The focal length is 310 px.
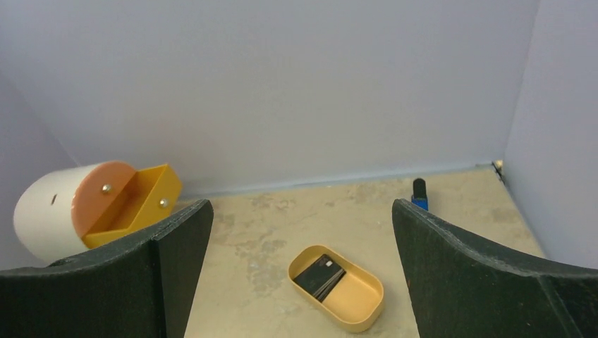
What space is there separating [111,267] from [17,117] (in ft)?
3.304

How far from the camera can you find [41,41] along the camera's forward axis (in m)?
0.690

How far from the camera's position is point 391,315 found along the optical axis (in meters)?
0.536

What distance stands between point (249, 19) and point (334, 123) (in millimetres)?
296

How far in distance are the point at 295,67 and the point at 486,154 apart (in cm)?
51.9

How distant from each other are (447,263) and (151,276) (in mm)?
89

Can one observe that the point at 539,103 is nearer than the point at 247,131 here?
Yes

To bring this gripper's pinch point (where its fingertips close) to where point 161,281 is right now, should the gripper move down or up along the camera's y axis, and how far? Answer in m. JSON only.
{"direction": "down", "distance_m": 0.019}

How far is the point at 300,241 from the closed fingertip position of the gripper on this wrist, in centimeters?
57.8

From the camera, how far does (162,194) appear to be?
2.377 feet

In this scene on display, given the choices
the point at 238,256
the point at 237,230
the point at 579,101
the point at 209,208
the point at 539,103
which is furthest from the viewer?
the point at 237,230

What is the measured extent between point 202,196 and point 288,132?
1.167 ft

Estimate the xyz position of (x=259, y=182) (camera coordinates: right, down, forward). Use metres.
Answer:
(-0.131, 0.023, 0.897)

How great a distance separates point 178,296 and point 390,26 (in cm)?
63.2

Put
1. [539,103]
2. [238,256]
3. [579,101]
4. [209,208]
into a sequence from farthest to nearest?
[238,256], [539,103], [579,101], [209,208]

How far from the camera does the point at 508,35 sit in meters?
0.588

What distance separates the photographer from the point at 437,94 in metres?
0.678

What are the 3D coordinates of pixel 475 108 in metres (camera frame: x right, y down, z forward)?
(0.387, -0.150, 0.688)

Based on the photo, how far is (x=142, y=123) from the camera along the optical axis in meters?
0.807

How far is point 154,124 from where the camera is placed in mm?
805

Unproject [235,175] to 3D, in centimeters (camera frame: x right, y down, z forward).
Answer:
(-20.2, 0.5, 89.1)

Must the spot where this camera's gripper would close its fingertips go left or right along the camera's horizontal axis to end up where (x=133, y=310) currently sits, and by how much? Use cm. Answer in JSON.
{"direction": "left", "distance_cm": 4.4}

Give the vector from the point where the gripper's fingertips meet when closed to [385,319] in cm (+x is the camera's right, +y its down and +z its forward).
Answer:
(14.3, 23.9, 38.3)

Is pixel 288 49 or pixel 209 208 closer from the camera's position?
pixel 209 208

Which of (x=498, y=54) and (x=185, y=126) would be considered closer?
(x=498, y=54)

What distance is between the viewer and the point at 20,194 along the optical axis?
770 millimetres

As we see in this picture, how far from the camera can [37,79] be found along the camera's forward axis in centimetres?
75.6
